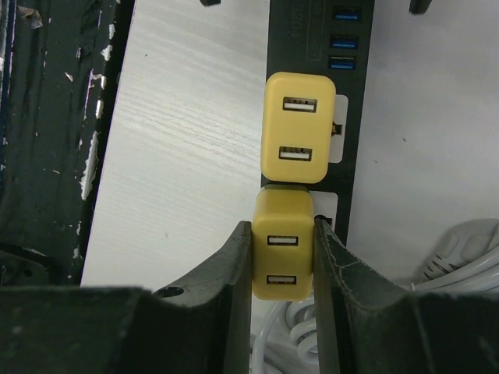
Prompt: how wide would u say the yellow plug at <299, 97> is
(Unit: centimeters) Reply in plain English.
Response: The estimated width of the yellow plug at <299, 97> is 2.5 centimeters.

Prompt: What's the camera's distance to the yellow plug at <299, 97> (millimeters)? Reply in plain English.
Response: Relative to the camera, the yellow plug at <299, 97> sits at a depth of 122 millimeters.

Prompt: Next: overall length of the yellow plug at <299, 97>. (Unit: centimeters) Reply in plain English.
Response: The overall length of the yellow plug at <299, 97> works out to 3.9 centimeters.

